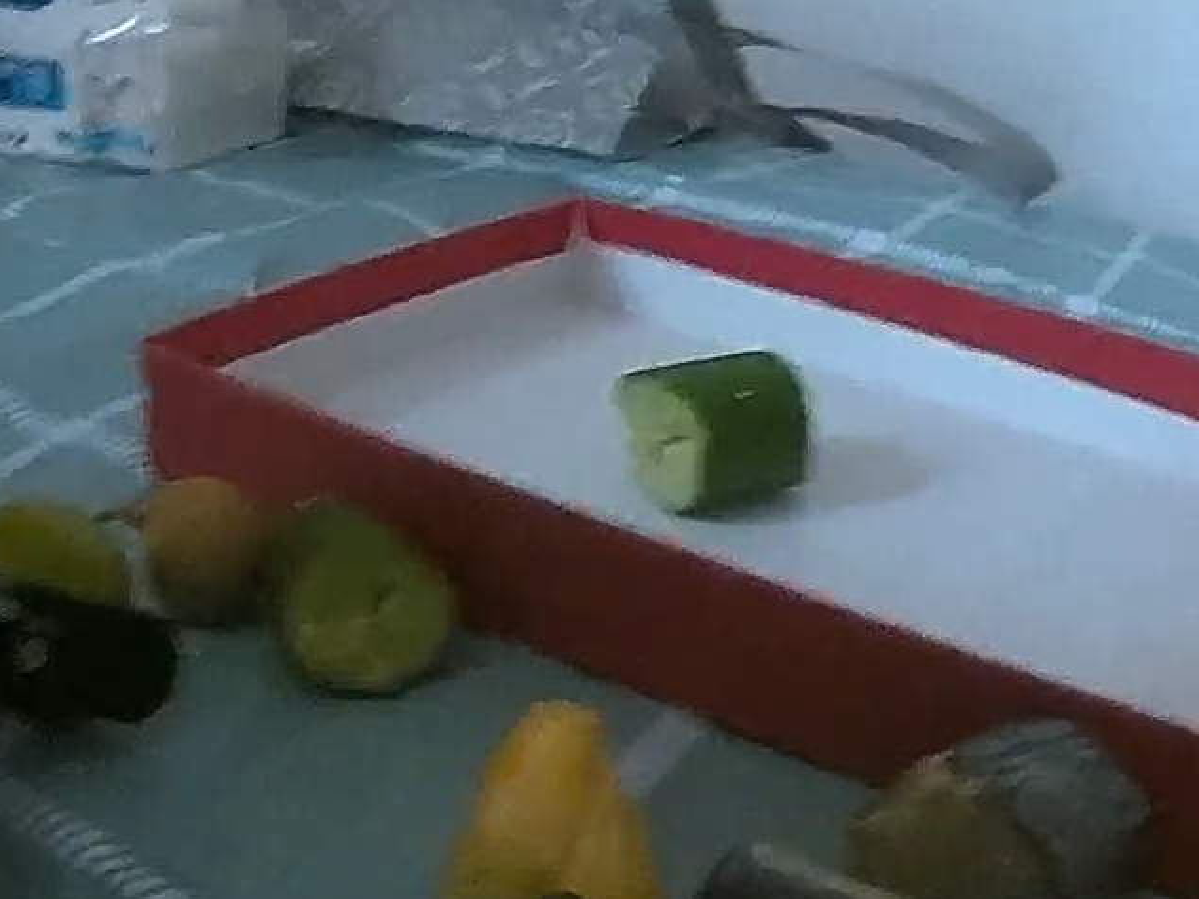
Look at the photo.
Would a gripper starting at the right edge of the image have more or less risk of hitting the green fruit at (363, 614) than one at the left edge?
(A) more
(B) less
B
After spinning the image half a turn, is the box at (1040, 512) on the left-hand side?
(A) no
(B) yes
B
